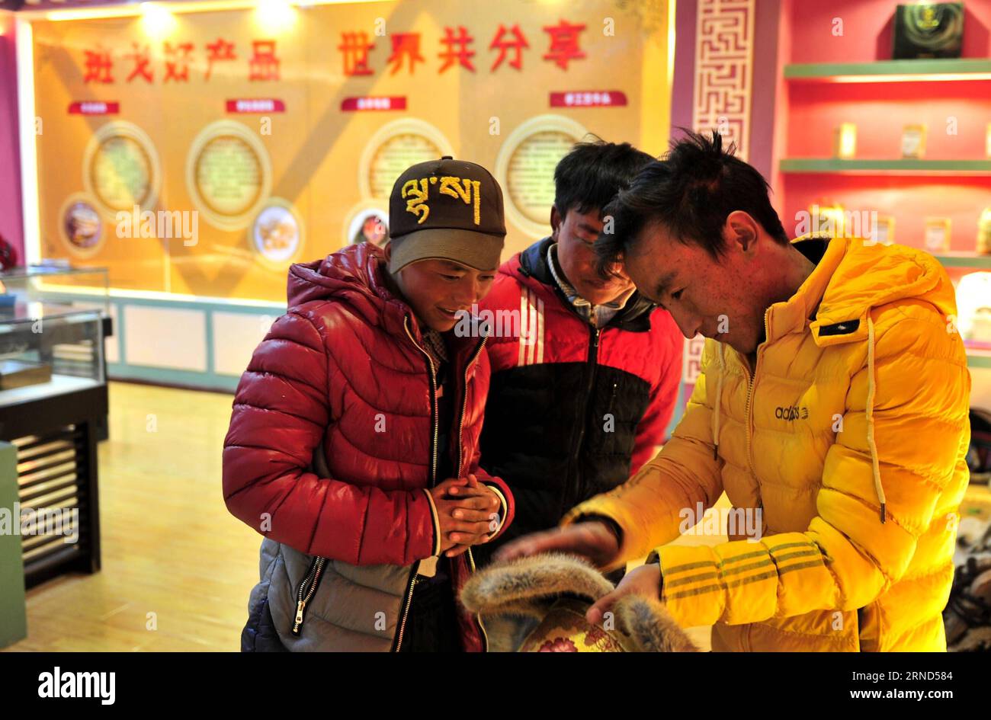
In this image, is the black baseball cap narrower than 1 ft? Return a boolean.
true

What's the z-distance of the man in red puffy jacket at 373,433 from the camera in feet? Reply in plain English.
7.9 ft from the camera.

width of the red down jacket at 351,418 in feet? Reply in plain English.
roughly 1.7 ft

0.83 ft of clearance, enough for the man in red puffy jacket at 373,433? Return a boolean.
false

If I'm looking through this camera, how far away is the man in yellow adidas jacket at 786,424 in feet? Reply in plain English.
That's 7.2 ft.

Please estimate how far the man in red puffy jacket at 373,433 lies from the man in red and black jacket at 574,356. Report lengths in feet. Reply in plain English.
I get 1.8 ft.

